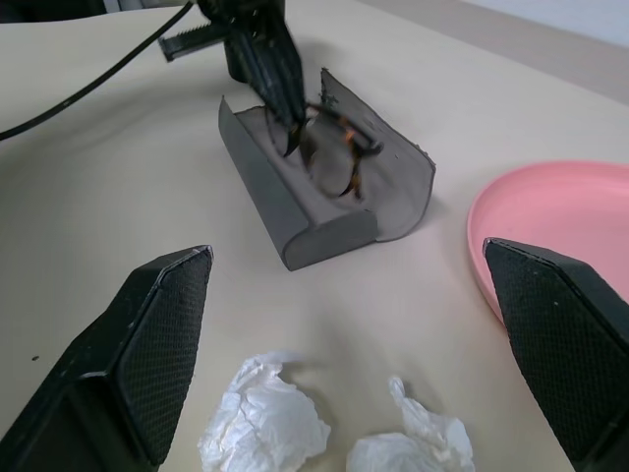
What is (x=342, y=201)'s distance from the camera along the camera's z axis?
0.24 m

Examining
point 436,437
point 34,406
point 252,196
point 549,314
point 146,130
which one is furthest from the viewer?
point 146,130

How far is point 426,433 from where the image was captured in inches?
6.07

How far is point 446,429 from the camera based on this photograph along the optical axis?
0.15 m

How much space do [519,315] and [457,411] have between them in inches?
3.89

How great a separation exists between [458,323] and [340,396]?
73mm

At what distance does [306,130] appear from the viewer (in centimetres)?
24.9

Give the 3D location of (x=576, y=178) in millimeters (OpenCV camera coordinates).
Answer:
(186, -39, 268)

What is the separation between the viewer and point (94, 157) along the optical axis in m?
0.30

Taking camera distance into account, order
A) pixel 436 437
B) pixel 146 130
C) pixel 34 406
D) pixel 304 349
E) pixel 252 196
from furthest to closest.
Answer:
pixel 146 130, pixel 252 196, pixel 304 349, pixel 436 437, pixel 34 406

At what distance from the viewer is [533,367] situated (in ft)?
0.26

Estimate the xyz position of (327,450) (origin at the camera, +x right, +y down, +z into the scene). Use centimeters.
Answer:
(0.7, 8.4, 15.1)

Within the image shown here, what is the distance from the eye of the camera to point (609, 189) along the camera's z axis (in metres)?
0.27

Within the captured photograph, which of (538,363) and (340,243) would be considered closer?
(538,363)

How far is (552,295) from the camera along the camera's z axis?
0.07 meters

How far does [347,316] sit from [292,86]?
14.1cm

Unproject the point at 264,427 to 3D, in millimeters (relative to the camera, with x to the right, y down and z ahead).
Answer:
(-16, 72, 144)

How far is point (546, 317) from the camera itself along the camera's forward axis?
74 millimetres

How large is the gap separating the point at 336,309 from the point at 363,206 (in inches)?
2.91

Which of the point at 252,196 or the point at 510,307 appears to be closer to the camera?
the point at 510,307

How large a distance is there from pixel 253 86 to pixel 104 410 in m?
0.21

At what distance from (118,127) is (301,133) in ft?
0.58

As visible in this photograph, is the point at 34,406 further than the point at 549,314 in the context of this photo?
No
